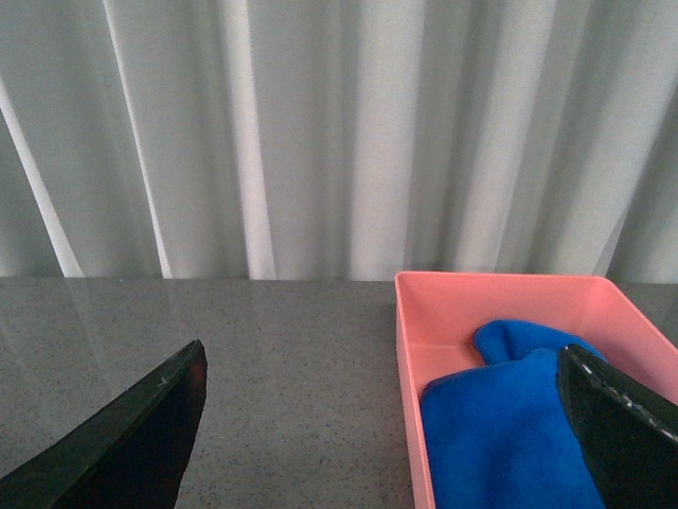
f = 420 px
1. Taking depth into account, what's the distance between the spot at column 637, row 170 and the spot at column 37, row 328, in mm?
847 millimeters
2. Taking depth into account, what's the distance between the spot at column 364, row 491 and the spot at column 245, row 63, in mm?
482 millimeters
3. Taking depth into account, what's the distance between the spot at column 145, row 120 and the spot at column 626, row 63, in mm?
609 millimeters
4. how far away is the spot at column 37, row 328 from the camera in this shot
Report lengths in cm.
57.4 centimeters
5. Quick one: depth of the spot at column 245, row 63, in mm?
506 millimeters
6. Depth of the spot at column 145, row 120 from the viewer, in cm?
54.3 centimeters
